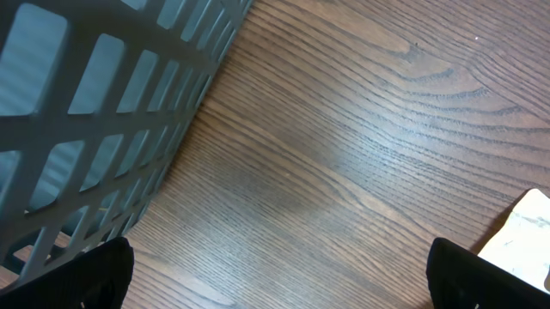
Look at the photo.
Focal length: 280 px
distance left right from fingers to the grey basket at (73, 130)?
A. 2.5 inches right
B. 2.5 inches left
B.
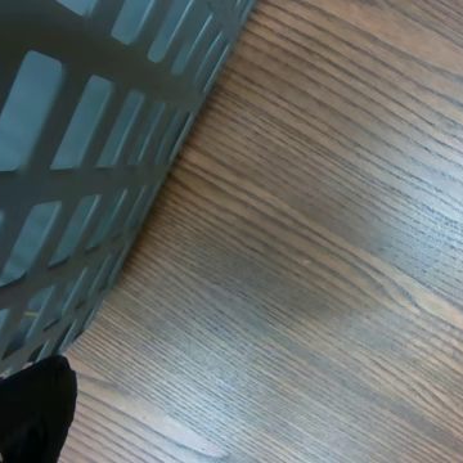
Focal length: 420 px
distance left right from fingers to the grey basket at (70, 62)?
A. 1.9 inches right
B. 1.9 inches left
B.
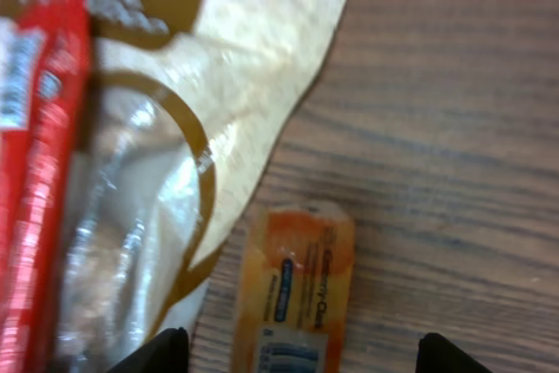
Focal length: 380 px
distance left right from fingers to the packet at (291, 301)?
0.1 inches left.
